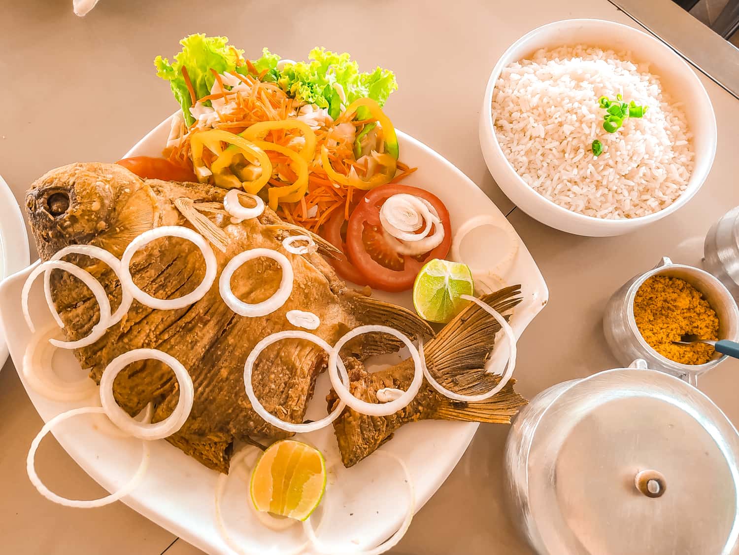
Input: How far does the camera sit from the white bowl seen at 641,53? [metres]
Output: 0.458 metres.
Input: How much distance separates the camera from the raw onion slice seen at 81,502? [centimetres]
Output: 36.5 centimetres.
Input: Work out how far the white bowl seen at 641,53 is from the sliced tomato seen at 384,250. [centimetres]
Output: 23.9 centimetres.
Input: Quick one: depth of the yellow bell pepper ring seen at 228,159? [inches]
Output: 16.2 inches.
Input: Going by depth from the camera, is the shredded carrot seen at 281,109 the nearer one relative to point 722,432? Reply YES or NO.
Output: NO.
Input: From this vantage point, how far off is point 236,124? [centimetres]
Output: 41.6 centimetres.
